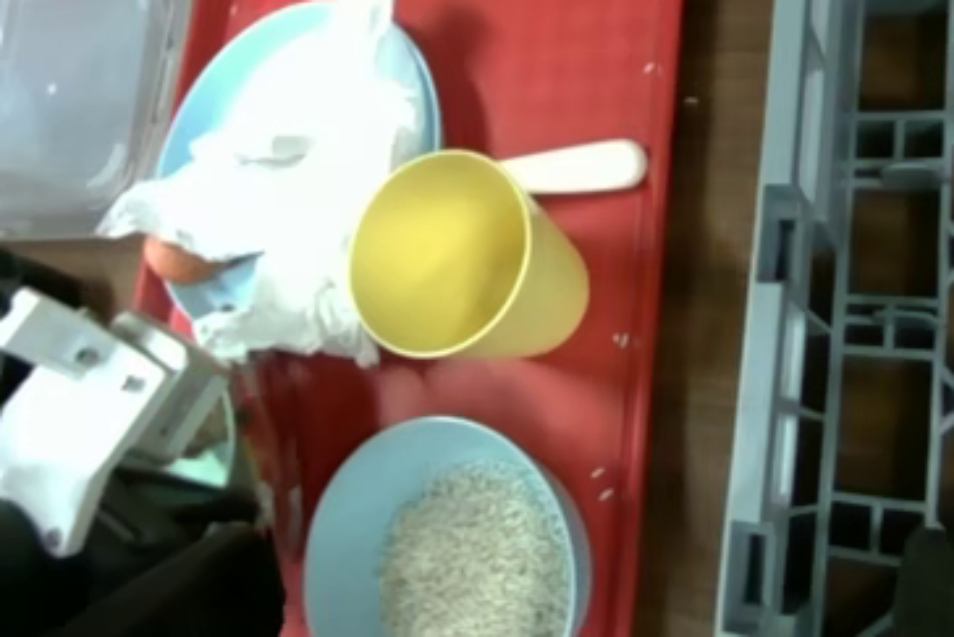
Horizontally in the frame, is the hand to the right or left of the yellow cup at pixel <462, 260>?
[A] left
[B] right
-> B
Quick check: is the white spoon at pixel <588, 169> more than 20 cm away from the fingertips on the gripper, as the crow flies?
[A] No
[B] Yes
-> B
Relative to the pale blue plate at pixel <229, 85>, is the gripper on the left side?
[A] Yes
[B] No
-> B
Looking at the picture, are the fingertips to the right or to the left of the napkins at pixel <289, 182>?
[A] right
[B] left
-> A
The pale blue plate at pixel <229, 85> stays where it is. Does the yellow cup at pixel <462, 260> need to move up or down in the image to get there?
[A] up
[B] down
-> A
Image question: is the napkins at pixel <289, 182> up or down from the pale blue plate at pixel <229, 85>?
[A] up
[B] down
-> B
